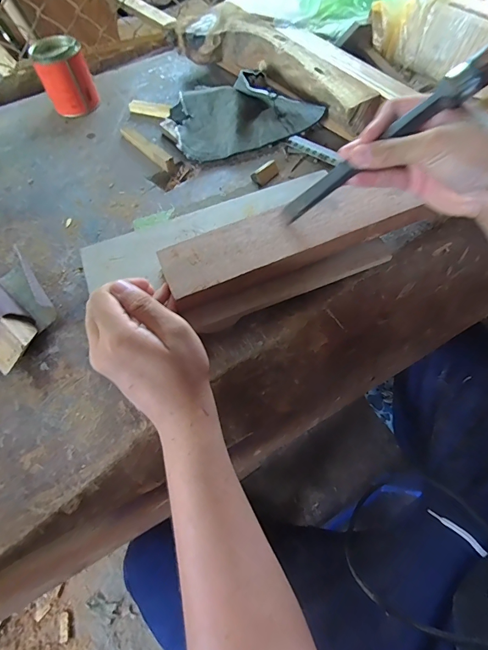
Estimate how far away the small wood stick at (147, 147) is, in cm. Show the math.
Edge pixels: (123, 126), (174, 170)
True size ≈ 9.8 cm
Size in pixels = √((174 - 123)² + (170 - 126)²) = 67 px
Focal length ≈ 360 px
Distance from the camera = focal length × true size / size in pixels = 360 × 9.8 / 67 = 52.7 cm
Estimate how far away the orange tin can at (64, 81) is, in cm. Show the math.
Edge pixels: (50, 36), (78, 117)
True size ≈ 13.6 cm
Size in pixels = √((78 - 50)² + (117 - 36)²) = 86 px
Distance from the camera = focal length × true size / size in pixels = 360 × 13.6 / 86 = 56.9 cm
